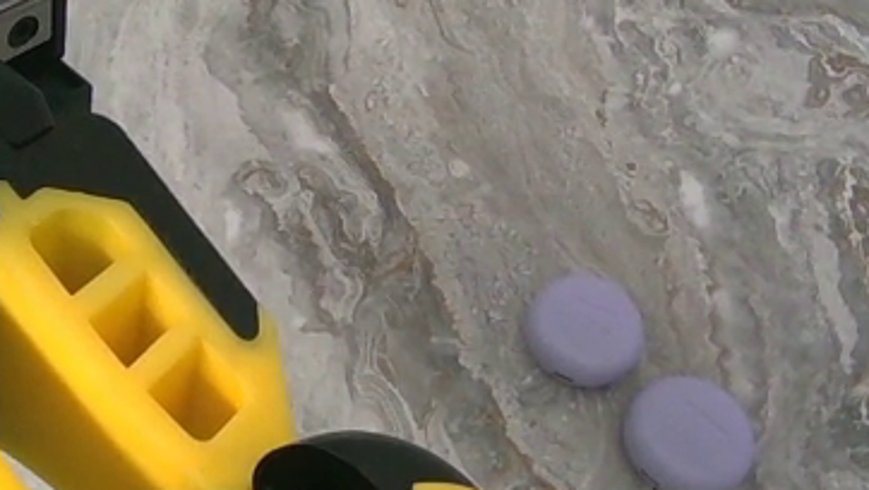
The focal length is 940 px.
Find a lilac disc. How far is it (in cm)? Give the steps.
Pixel: (690, 438)
Endpoints: (650, 479), (731, 397)
Apparent span = √((731 - 650)² + (479 - 397)²) = 115 px
Physical span ≈ 4.8 cm
Depth = focal length × physical span / apparent span = 940 × 4.8 / 115 = 39.2 cm
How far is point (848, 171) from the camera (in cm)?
46.0
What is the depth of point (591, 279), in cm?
41.0
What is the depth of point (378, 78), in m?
0.509
